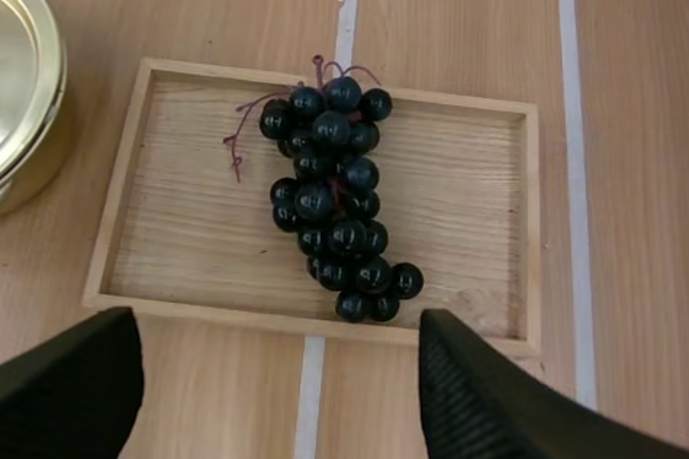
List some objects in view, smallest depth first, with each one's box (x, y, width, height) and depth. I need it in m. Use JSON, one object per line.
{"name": "black grape bunch", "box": [238, 55, 186, 268], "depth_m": 0.305}
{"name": "wooden tray", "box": [86, 59, 455, 297], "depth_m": 0.344}

